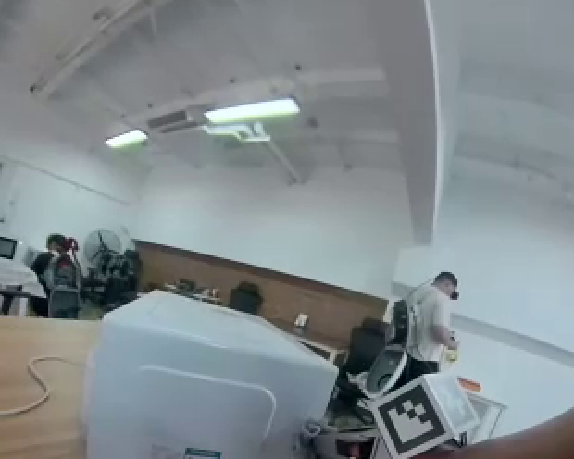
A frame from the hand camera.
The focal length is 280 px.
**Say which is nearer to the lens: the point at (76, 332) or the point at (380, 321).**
the point at (76, 332)

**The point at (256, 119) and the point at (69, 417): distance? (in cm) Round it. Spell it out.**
three hundred twenty-nine centimetres

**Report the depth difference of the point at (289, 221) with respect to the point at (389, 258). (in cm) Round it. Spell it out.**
seventy-two centimetres

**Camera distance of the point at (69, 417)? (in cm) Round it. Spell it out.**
thirty-seven centimetres

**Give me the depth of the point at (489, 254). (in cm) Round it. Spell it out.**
two hundred eighty-five centimetres

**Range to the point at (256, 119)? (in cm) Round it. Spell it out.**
three hundred twenty-six centimetres

